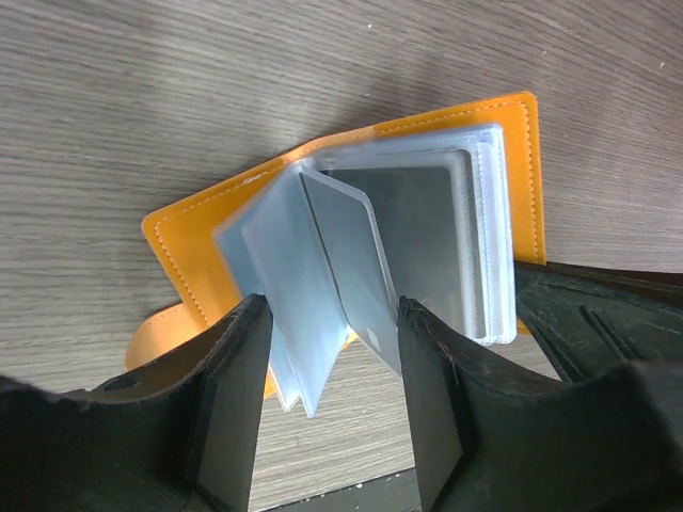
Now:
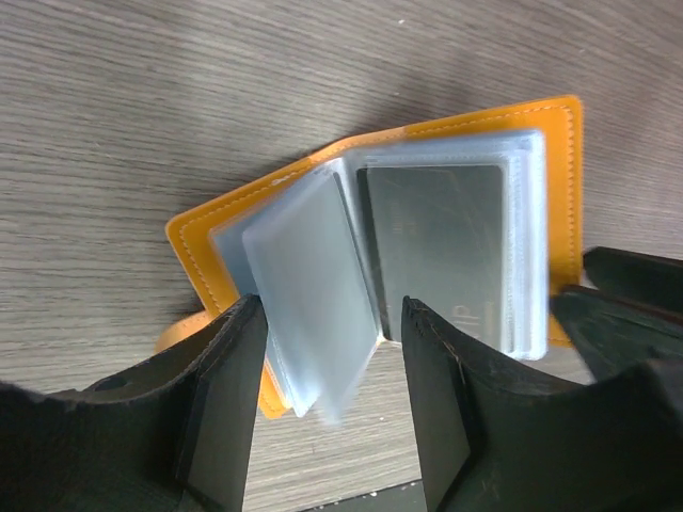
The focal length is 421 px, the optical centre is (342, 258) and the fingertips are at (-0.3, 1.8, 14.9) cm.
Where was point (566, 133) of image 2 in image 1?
[524, 128]
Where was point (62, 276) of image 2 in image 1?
[44, 276]
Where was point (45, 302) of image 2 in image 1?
[28, 301]
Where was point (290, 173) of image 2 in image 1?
[262, 172]
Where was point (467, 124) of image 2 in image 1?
[432, 121]
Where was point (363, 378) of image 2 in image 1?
[343, 371]
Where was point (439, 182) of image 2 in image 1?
[409, 177]
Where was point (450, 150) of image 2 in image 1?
[417, 146]
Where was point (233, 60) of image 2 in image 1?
[208, 64]
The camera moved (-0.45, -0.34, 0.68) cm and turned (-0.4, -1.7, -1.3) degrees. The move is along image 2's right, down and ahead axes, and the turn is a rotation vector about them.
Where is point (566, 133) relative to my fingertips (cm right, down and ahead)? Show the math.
In image 1: (524, 128)
Lens distortion: small
With the camera's turn undone = (524, 128) rotated by (0.4, 1.7, 1.3) degrees = (542, 127)
Parallax in x = 542 − 566 = -24 px
Pixels from centre = 542 − 342 = 200 px
Depth = (focal length × move right − pixels from centre × move ahead) / parallax = (421 × (-0.45) − 200 × 0.68) / (-24) = (-189.45 − 136) / (-24) = -325.45 / (-24) = 13.6 cm
Right of the camera = (x − centre x) × depth / focal length = (566 − 342) × 13.6 / 421 = 7.2 cm
Down from the camera = (y − centre y) × depth / focal length = (133 − 258) × 13.6 / 421 = -4.0 cm
From the fingertips = (right, down, depth) − fingertips = (7.2, -4.0, 13.6) − (-0.3, 1.8, 14.9) = (7.5, -5.8, -1.3) cm
If I closed now, would that point be between the fingertips? no
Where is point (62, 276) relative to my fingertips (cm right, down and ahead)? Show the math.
In image 1: (44, 276)
Lens distortion: small
With the camera's turn undone = (44, 276) rotated by (0.4, 1.7, 1.3) degrees = (62, 266)
Parallax in y = 266 − 276 = -10 px
Pixels from centre = 266 − 258 = 8 px
Depth = (focal length × move down − pixels from centre × move ahead) / parallax = (421 × (-0.34) − 8 × 0.68) / (-10) = (-143.14 − 5.44) / (-10) = -148.58 / (-10) = 14.9 cm
Right of the camera ≈ -10.1 cm
Down from the camera ≈ 0.7 cm
From the fingertips = (right, down, depth) − fingertips = (-10.1, 0.7, 14.9) − (-0.3, 1.8, 14.9) = (-9.8, -1.1, 0.0) cm
If I closed now, would that point be between the fingertips? no
